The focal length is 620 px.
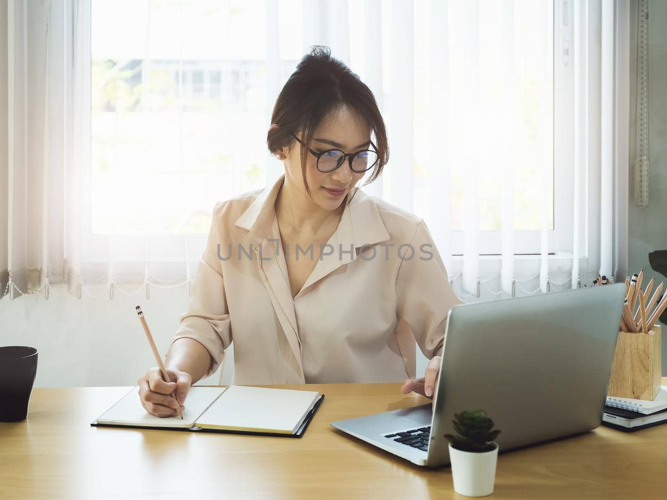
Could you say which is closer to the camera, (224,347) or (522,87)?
(224,347)

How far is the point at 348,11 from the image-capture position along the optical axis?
2111mm

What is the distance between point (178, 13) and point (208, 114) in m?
0.35

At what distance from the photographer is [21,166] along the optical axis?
6.51 ft

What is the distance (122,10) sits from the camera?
207cm

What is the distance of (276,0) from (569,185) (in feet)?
4.06

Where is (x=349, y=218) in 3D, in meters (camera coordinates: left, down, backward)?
(-0.04, -0.08, -1.54)

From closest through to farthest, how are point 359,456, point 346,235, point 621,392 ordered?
point 359,456, point 621,392, point 346,235

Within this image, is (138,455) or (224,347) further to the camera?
(224,347)

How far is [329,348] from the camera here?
4.83ft

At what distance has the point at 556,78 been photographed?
2240 mm

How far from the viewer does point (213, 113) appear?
2.09m

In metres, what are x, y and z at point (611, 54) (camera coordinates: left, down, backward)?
(-0.98, -0.69, -2.20)

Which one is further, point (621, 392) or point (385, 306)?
point (385, 306)

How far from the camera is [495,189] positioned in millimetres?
2217

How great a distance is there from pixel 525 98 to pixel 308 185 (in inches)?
44.4

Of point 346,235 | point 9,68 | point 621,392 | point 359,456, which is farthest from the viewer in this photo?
point 9,68

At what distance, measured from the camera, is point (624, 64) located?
222 centimetres

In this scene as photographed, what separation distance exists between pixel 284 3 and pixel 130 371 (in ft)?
4.55

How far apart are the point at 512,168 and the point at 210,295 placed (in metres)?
1.20

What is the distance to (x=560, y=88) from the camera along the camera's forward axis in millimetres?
2238

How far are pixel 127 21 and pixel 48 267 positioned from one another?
865 millimetres

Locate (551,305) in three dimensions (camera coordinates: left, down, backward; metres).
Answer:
(-0.30, 0.08, -0.85)
